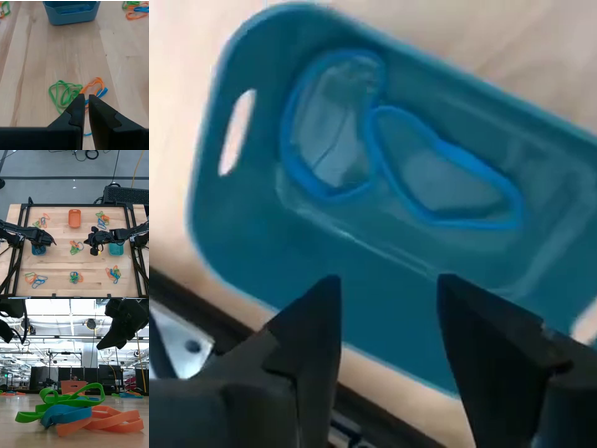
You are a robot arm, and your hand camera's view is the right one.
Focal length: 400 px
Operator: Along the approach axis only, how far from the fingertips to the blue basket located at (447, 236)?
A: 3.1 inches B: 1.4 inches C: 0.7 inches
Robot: A
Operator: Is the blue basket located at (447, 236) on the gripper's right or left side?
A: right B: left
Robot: A
